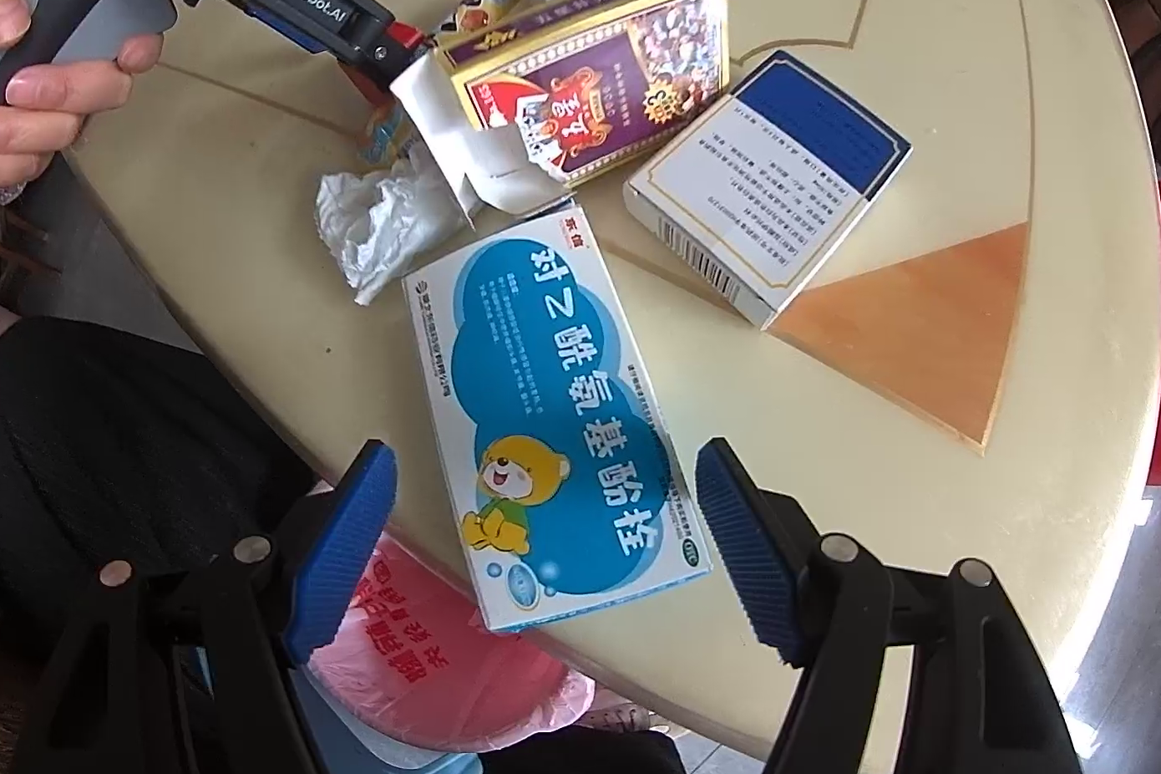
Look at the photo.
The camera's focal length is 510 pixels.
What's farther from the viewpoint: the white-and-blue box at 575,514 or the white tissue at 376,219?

white tissue

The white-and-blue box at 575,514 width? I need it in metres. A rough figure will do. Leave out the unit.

0.06

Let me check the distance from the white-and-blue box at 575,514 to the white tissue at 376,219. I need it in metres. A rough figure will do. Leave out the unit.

0.11

